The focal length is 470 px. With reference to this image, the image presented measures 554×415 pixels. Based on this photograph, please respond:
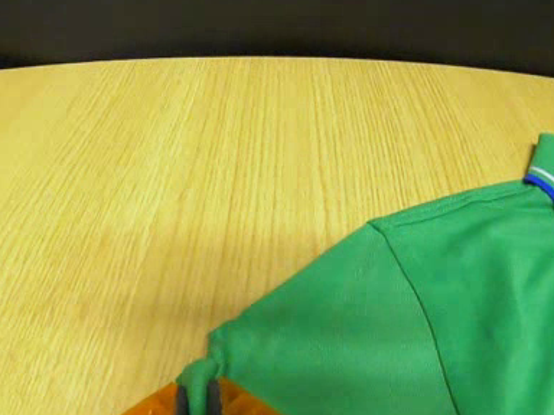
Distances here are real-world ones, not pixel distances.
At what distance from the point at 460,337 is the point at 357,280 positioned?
0.05 m

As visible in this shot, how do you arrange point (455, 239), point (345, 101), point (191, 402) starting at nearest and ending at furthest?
point (191, 402) → point (455, 239) → point (345, 101)

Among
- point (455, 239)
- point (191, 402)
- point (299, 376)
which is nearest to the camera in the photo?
point (191, 402)

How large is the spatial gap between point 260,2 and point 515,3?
0.20m

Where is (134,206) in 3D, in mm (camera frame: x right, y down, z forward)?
(-69, 0, 216)

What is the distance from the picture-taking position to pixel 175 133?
263 mm

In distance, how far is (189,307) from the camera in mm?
175

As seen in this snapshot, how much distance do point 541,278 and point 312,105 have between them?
0.593 feet

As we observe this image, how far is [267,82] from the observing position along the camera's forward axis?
0.31 m

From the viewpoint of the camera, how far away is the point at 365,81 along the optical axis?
1.028 ft

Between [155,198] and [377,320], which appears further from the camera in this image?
[155,198]

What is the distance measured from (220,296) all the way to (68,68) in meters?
0.26

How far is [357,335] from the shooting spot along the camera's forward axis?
0.17 m

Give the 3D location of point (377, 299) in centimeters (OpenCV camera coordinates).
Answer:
(4.0, 4.1, 17.7)

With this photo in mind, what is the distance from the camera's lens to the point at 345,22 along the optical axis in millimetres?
313

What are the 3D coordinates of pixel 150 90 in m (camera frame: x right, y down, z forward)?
(-0.086, -0.094, 0.303)

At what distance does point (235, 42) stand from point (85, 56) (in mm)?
123

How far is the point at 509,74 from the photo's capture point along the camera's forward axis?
0.33 metres

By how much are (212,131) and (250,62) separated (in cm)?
9.6

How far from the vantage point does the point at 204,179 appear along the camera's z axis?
233mm

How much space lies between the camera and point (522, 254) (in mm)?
186

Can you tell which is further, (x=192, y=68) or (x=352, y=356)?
(x=192, y=68)

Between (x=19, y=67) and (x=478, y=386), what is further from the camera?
(x=19, y=67)
